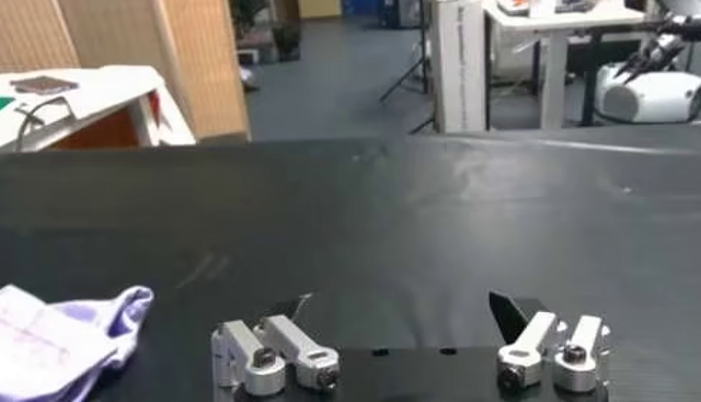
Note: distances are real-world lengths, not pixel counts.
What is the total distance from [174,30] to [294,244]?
216.2 centimetres

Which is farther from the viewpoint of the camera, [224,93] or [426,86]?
[426,86]

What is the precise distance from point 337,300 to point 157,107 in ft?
3.702

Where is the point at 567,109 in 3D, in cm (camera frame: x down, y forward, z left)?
(-54.9, 270.6, -129.7)

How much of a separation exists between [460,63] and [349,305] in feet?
3.381

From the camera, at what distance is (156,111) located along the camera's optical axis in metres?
1.305

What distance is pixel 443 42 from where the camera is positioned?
3.961 ft

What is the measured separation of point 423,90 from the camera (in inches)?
141.42

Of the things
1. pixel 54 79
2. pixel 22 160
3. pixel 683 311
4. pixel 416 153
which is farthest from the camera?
pixel 54 79

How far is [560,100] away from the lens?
1410mm

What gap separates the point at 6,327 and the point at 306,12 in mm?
7731

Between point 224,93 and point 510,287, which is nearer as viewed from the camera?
point 510,287

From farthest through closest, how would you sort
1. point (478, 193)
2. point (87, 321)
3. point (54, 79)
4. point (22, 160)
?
1. point (54, 79)
2. point (22, 160)
3. point (478, 193)
4. point (87, 321)

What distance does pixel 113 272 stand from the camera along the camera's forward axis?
411 mm

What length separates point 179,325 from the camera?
0.342 meters

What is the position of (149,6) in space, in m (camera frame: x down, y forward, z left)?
(-0.856, 2.098, 0.880)

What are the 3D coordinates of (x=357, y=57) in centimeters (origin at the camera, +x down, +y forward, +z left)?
(-148.2, 483.8, -8.3)

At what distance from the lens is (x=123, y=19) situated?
2.157m

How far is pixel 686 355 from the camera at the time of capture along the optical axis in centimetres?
26.2

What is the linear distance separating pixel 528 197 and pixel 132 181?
0.451 meters

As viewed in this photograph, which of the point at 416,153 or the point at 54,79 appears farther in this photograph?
the point at 54,79

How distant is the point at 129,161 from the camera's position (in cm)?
63.1

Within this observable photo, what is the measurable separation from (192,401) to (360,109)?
3167 mm
